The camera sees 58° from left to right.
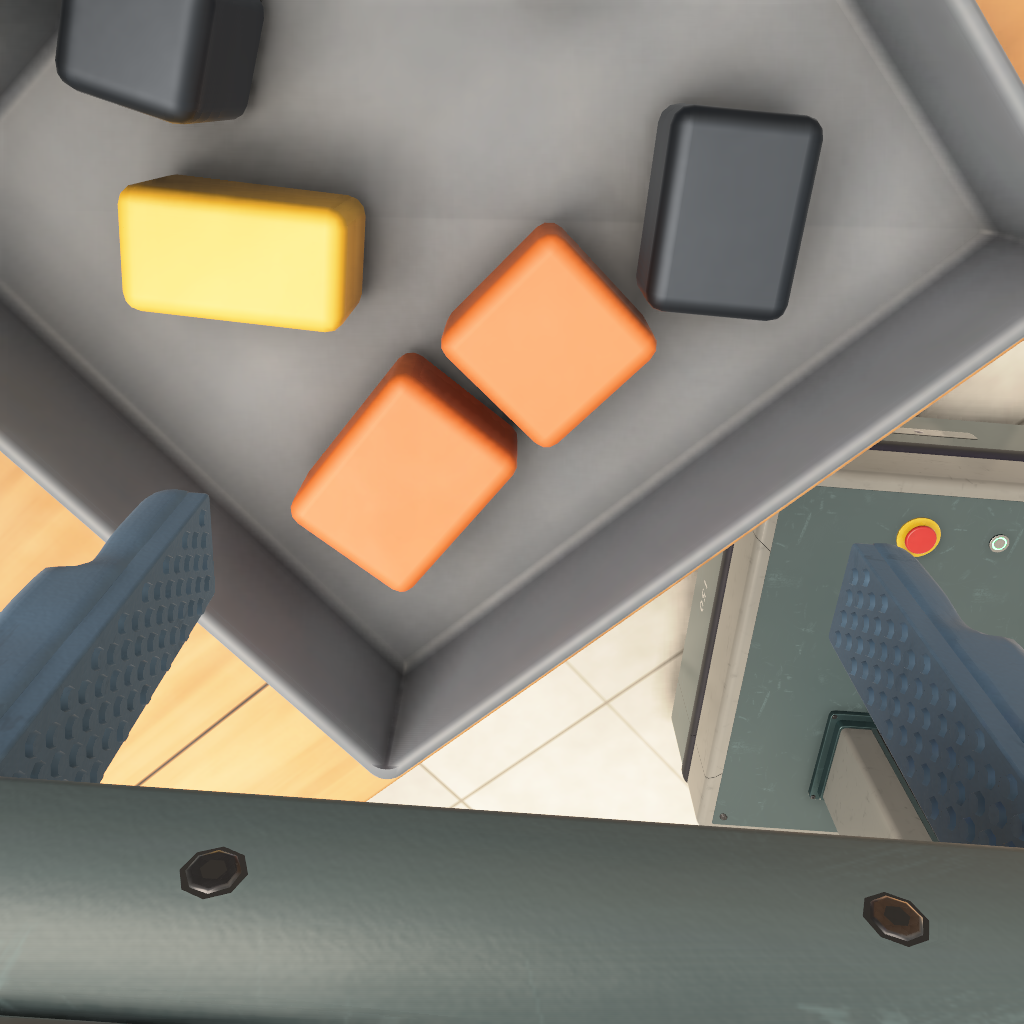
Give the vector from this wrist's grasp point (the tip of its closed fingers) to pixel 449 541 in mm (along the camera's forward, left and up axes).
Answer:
(264, 32, -4)

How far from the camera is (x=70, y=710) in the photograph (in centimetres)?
10.9

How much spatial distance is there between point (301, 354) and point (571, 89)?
0.170m

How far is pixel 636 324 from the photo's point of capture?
1.265 ft

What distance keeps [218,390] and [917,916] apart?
16.77 inches

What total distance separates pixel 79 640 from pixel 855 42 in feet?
1.291

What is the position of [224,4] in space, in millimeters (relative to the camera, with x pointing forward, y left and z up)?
(324, 101, 178)

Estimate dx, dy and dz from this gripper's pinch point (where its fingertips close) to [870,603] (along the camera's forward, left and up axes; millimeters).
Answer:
(-14, -55, -5)

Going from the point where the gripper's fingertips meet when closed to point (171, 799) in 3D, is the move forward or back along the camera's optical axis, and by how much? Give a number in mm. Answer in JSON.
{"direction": "back", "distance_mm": 90}

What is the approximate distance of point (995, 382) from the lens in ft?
3.976

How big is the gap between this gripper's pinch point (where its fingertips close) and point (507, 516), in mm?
311

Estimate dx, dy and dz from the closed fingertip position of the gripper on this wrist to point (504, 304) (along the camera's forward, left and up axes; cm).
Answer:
(21.6, 0.6, 9.5)

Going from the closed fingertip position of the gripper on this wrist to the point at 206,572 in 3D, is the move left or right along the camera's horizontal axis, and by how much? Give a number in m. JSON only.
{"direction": "left", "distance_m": 0.056}

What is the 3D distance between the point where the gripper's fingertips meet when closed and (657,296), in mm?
243

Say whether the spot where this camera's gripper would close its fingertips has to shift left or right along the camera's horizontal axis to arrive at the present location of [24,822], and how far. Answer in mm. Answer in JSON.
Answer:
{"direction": "left", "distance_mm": 40}

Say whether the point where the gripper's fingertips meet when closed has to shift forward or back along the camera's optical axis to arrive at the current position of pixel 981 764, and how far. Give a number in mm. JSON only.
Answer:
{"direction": "back", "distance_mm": 50}

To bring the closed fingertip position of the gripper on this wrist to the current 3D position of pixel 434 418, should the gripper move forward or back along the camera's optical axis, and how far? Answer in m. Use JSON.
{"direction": "forward", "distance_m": 0.237}

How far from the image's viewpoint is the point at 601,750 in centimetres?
146.6

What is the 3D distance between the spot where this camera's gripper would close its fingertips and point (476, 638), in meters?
0.323

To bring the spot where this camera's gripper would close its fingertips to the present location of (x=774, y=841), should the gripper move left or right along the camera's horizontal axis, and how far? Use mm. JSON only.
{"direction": "right", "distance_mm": 18}
